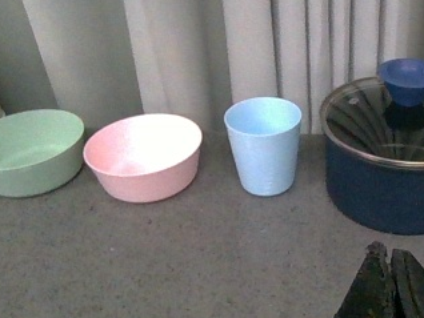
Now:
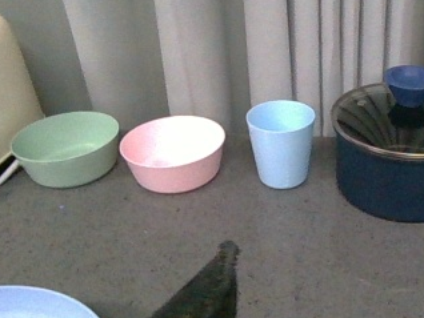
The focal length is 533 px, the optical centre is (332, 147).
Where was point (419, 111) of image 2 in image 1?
[418, 110]
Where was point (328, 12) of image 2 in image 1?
out of view
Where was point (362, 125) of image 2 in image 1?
[354, 125]
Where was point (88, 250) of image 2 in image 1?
[46, 272]
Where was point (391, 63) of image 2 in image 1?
[386, 55]
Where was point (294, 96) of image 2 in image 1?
[279, 91]
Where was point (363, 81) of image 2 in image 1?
[355, 74]
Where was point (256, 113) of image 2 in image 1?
[236, 114]
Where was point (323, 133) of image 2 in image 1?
[311, 131]
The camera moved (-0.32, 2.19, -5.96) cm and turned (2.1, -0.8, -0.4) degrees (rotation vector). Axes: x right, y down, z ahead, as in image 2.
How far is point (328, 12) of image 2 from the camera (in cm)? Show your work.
Match in image 1: out of view, so can't triangulate
Estimated depth ≈ 60.9 cm
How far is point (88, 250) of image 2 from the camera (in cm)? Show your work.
Match in image 1: (46, 272)
Lens distortion: small
With the camera's turn undone = (46, 272) rotated by (-2.1, 0.8, 0.4) degrees = (52, 290)
Parallax in y = 290 - 250 = 40 px
Pixels from centre = 290 - 147 = 143 px
Depth = (focal length × move down - pixels from centre × move ahead) / parallax = (533 × 2.19 - 143 × (-5.96)) / 40 = (1167.27 - (-852.28)) / 40 = 2019.55 / 40 = 50.5 cm
